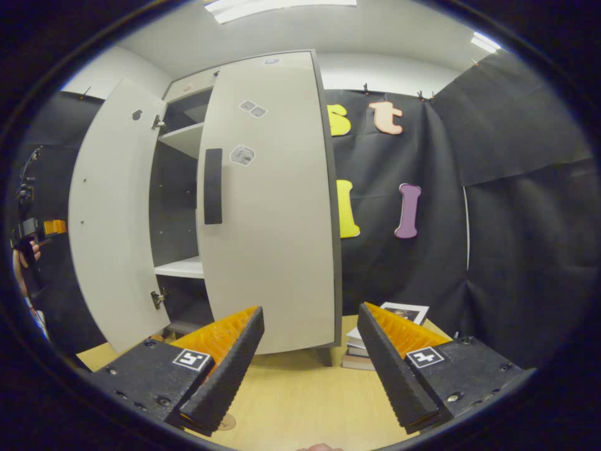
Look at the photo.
Q1. Compute the depth of the cabinet door at (269, 207) in camera coordinates. Give it in inches. Tell me briefly.
A1. 13.9 inches.

Q2. Estimate how far from the lens the spot at (261, 236) is. Give it in inches. Tell me briefly.
A2. I'd say 13.8 inches.

Q3. Which is nearer to the camera, would you say: the spot at (404, 273) or the spot at (163, 147)? Tell me briefly.
A3. The spot at (163, 147) is closest.

Q4. Estimate, in the real 3D scene, the distance from the cabinet door at (269, 207) to the spot at (404, 273). Give it in inches. Tell me briefly.
A4. Best guess: 30.4 inches.

Q5. distance camera the spot at (314, 377)
Give it in inches. Tell me briefly.
A5. It's about 14.9 inches away.

